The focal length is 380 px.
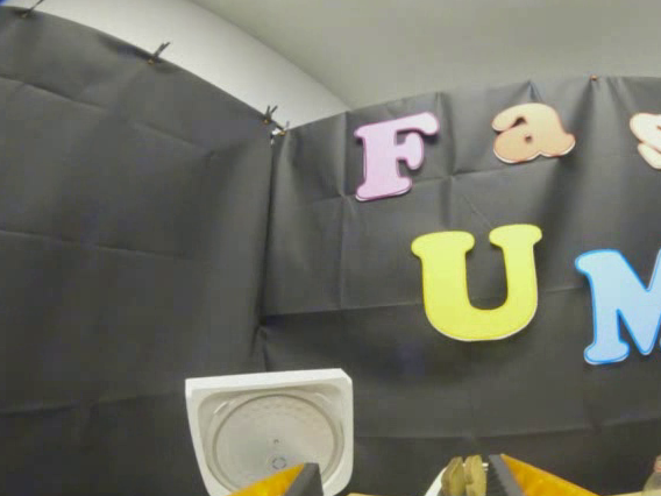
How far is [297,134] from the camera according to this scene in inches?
59.34

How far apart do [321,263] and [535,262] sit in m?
0.640

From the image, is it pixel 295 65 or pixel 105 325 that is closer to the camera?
pixel 105 325

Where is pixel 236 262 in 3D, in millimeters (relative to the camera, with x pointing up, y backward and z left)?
(-47, -1212, 313)

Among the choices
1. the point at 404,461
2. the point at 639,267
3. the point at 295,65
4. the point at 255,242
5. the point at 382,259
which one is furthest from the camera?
the point at 295,65

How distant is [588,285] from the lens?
750 mm

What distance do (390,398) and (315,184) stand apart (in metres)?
0.860

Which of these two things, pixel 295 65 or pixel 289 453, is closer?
pixel 289 453

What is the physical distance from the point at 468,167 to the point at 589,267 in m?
0.488

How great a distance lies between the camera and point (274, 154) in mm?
1535

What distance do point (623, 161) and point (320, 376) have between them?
102.7cm

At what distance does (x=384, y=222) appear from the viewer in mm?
1115

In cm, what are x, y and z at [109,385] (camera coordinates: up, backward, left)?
(-34.8, -74.8, 57.0)

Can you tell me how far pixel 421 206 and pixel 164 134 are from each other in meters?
0.874

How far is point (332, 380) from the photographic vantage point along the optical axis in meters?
0.522

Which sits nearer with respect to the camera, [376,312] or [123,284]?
[123,284]

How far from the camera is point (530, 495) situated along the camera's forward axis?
8.6cm

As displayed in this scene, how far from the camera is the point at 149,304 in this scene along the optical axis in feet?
3.022

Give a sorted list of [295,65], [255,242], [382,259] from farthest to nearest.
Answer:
[295,65] > [255,242] > [382,259]

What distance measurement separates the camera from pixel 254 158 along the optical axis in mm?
1430

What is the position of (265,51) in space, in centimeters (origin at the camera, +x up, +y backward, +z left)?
(203.0, -291.8, 67.2)

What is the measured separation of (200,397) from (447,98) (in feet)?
4.163

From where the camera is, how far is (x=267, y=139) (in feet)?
5.043
